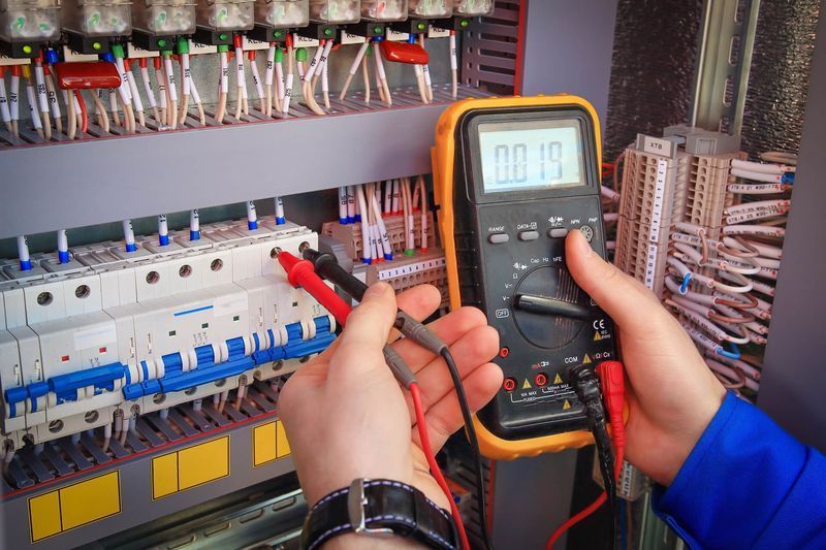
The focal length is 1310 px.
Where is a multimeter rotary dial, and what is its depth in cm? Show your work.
Location: (549, 308)
Edge pixels: (541, 267), (558, 347)
Size in the image = sqrt((558 - 541)**2 + (347 - 267)**2) = 82 px
Actual size ~ 4.3 cm
Depth = focal length * actual size / size in the image = 1310 * 4.3 / 82 = 68.7 cm
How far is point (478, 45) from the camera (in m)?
0.799
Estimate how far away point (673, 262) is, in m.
0.779
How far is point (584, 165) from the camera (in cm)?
71.4
